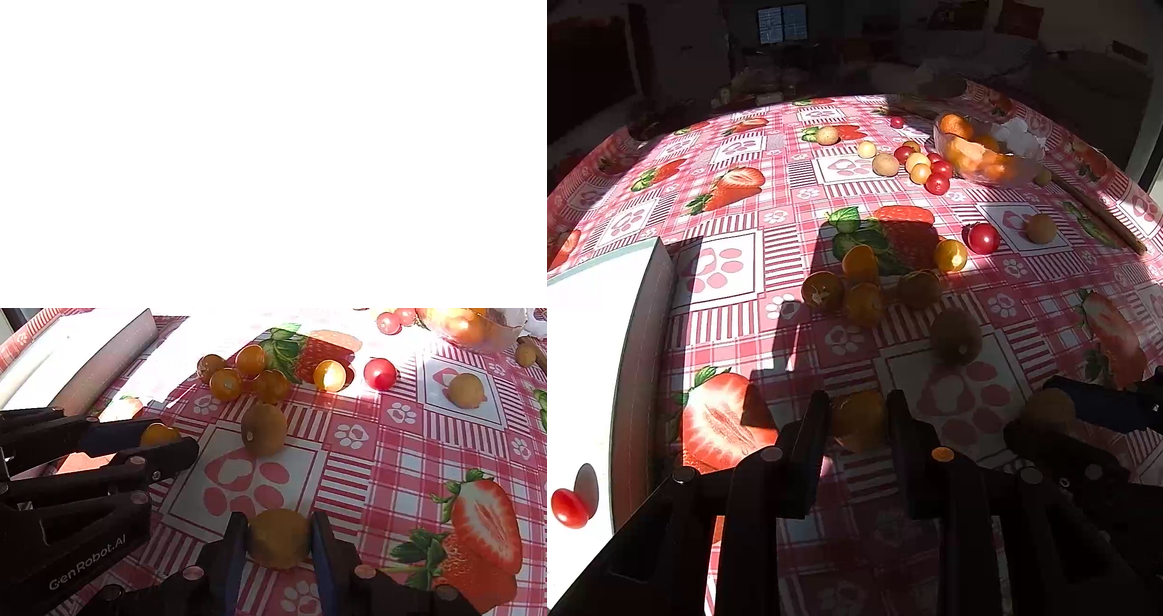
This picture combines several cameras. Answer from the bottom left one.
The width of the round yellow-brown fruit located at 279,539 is 1 inch.
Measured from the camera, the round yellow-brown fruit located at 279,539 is 4 inches away.
